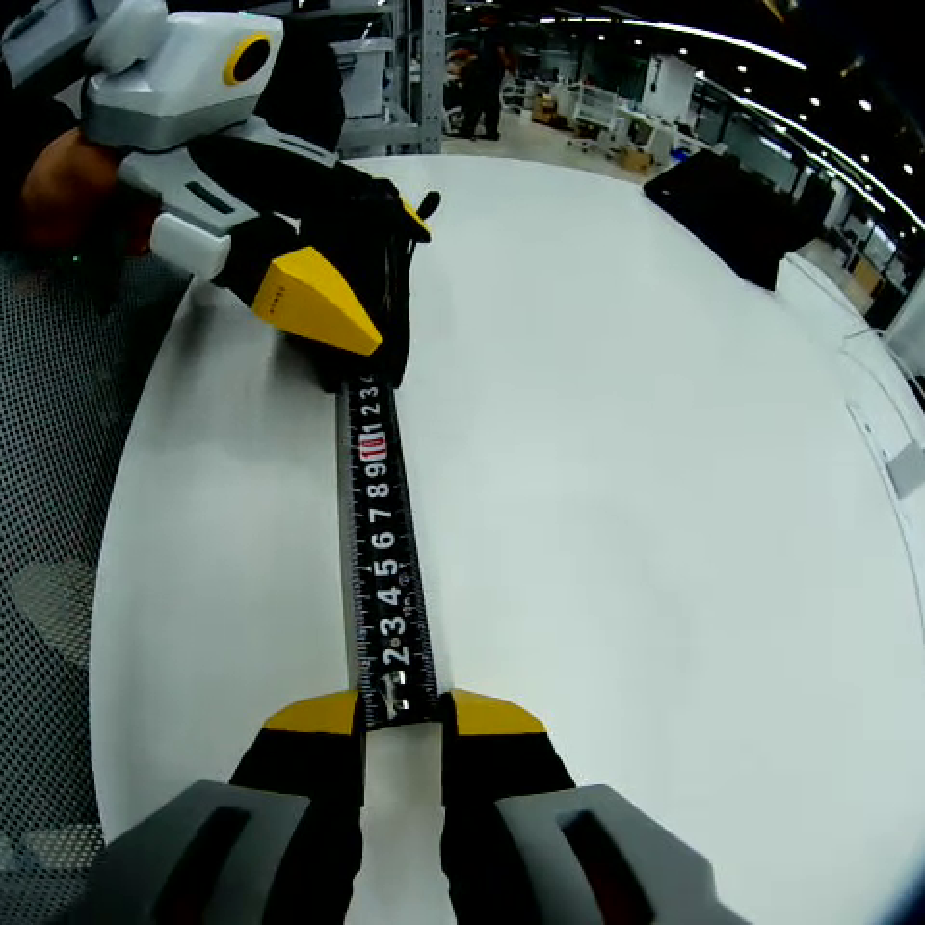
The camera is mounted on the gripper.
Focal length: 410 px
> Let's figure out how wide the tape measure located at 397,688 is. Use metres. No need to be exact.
0.02 m
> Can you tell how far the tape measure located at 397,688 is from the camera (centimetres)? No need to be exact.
11 cm
